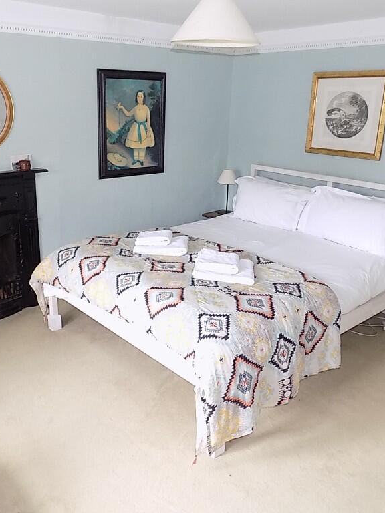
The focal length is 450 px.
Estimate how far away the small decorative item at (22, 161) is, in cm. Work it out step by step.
Edge pixels: (11, 162), (31, 162)
Real span ≈ 13.4 cm
Span in pixels = 31 − 11 = 20 px
Distance from the camera = focal length × real span ÷ span in pixels = 450 × 13.4 ÷ 20 = 301.5 cm
